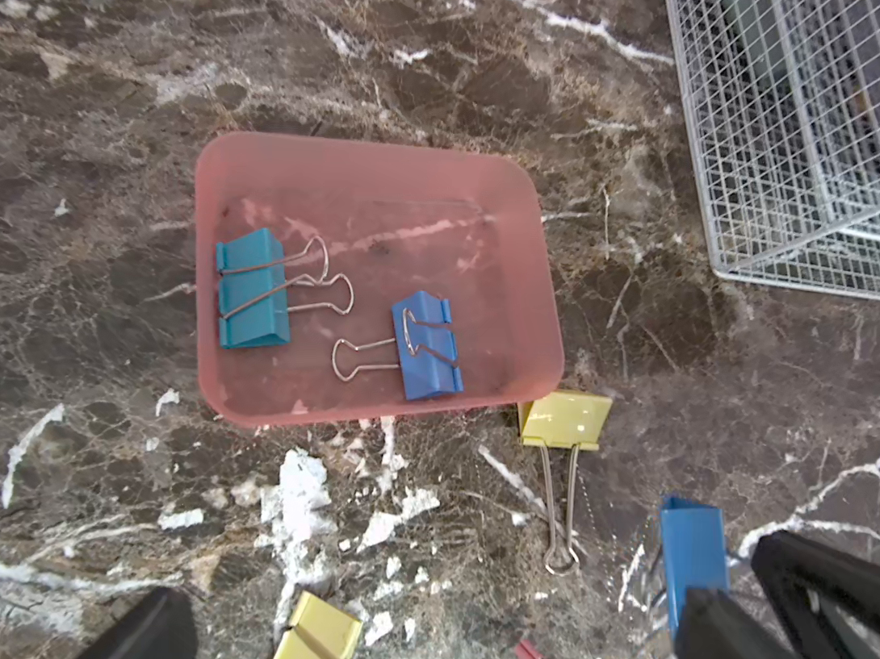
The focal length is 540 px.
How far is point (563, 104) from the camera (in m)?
0.399
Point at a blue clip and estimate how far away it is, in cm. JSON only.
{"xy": [687, 520], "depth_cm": 23.1}
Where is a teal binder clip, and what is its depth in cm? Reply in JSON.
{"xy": [251, 261], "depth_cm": 26.9}
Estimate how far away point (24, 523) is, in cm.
22.6
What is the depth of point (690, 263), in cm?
40.2
